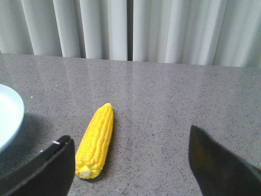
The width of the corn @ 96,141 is 4.7 centimetres.
